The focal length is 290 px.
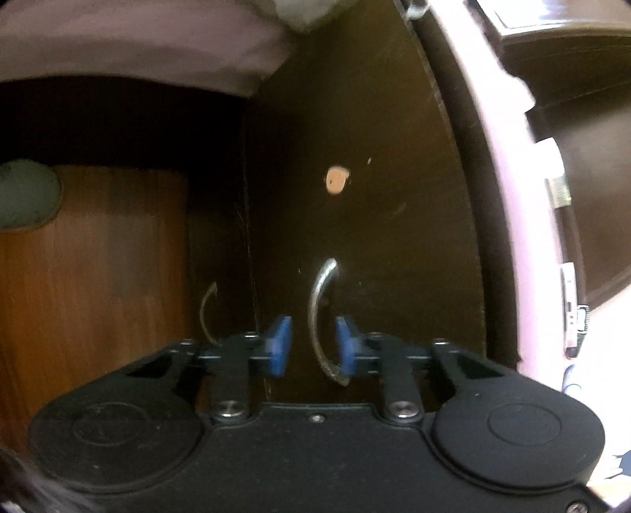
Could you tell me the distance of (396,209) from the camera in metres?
0.141

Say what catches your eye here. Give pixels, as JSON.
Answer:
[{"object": "handle", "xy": [313, 315]}]

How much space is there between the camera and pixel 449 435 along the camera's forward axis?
0.150ft

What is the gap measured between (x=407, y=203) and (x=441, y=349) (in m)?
0.075

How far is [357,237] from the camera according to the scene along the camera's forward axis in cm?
16.3

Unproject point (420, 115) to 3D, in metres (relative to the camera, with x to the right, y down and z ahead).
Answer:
(0.049, -0.071, 0.125)

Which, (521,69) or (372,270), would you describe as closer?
(372,270)

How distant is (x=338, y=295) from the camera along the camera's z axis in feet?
0.582

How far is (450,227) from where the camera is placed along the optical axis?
11.7cm

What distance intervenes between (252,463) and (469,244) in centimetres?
10.8

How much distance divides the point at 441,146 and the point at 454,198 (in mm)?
25

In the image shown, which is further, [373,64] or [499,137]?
[373,64]

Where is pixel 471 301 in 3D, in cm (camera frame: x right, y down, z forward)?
(6.2, 1.7, 10.9)

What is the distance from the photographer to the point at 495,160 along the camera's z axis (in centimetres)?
9.4

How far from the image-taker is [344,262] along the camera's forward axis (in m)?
0.173

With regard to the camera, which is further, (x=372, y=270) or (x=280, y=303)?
(x=280, y=303)

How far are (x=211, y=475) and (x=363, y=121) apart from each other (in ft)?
0.569

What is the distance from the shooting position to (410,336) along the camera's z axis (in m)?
0.135
